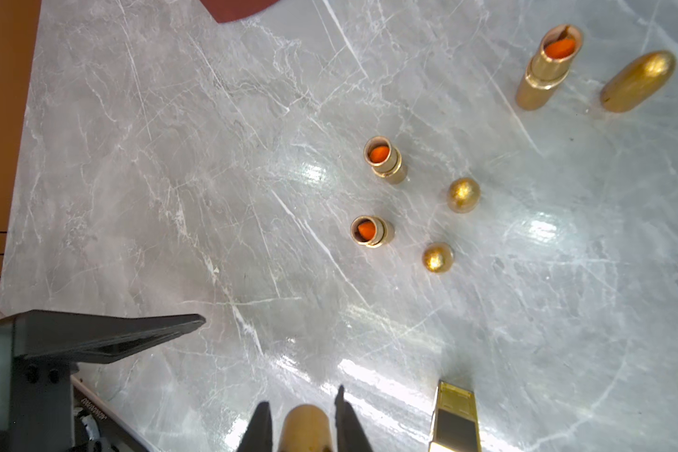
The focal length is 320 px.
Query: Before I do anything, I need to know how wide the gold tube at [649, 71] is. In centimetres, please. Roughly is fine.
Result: around 2 centimetres
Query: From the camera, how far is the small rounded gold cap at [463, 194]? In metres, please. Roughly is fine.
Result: around 0.18 metres
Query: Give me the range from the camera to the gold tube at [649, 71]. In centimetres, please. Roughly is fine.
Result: around 15 centimetres
